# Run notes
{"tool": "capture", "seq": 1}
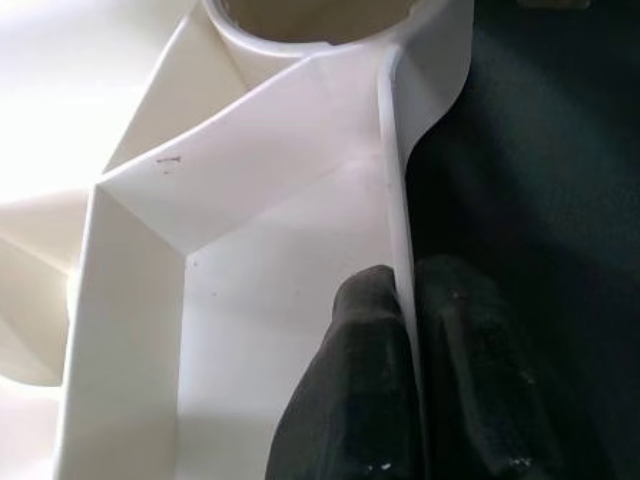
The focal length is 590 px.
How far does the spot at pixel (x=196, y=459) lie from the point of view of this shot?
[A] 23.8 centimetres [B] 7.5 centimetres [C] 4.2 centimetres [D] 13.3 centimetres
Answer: D
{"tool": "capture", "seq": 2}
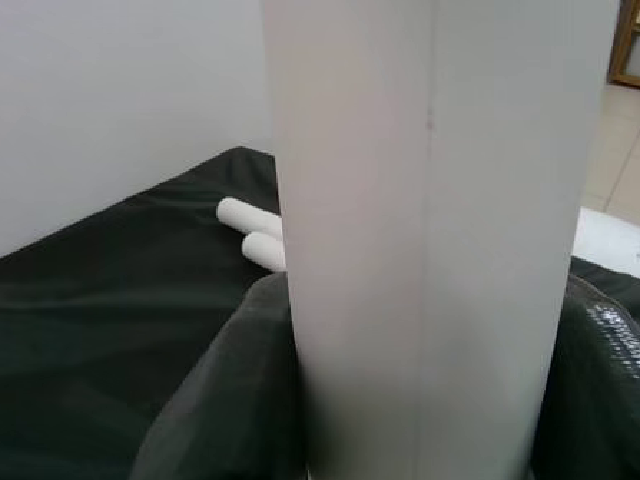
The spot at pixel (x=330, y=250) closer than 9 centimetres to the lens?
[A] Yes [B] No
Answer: A
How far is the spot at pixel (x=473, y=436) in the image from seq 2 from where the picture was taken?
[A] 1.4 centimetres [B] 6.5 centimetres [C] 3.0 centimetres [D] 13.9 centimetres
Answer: B
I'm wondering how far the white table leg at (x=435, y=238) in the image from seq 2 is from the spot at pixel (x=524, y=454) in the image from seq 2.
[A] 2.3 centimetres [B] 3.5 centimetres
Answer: B
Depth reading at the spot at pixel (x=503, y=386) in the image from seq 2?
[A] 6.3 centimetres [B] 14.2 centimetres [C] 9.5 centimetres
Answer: A
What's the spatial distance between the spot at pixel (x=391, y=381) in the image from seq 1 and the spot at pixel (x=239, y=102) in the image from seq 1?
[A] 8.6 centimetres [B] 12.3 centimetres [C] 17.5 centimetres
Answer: A
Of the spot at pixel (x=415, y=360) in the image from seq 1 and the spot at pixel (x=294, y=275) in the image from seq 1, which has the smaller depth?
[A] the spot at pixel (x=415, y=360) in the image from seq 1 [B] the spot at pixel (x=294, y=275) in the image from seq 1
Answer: A
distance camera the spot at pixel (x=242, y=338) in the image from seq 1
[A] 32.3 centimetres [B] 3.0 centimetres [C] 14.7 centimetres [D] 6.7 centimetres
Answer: C
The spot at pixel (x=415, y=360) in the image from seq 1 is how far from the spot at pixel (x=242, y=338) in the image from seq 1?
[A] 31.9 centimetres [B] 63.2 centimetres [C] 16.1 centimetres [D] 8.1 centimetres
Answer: D
